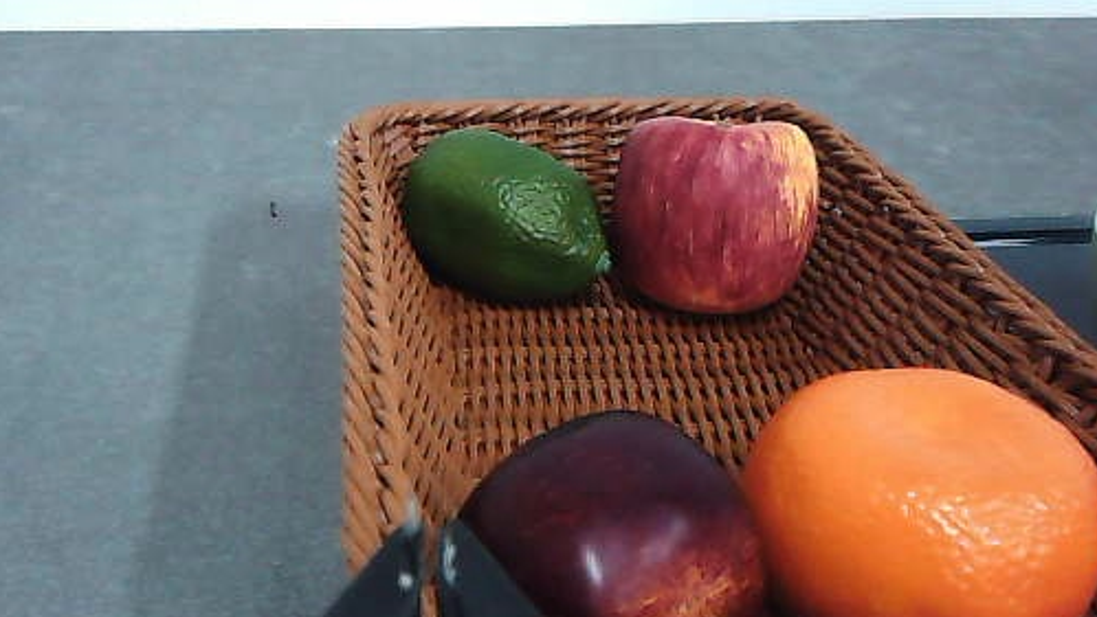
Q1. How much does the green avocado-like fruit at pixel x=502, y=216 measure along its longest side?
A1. 7.9 centimetres

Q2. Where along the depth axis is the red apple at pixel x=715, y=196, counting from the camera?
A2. 33.3 centimetres

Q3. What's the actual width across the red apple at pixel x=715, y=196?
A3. 6.7 centimetres

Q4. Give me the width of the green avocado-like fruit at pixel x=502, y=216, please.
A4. 5.6 centimetres

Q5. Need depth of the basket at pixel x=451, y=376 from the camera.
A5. 33.7 centimetres

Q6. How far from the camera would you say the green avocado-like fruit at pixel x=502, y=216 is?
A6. 34.9 centimetres

